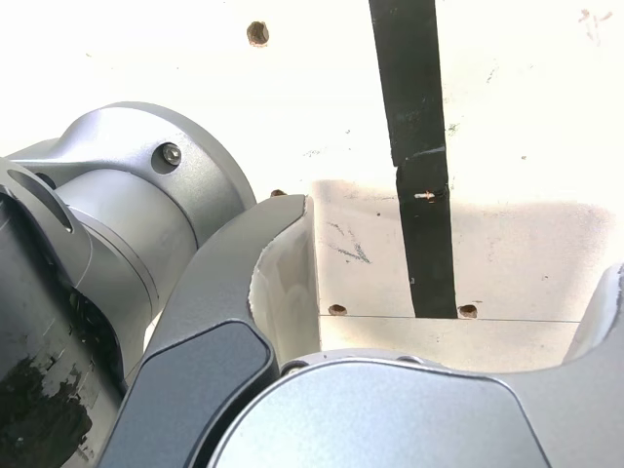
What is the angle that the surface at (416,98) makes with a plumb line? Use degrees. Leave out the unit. 90
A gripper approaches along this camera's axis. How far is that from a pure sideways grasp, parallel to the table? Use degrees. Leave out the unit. 53
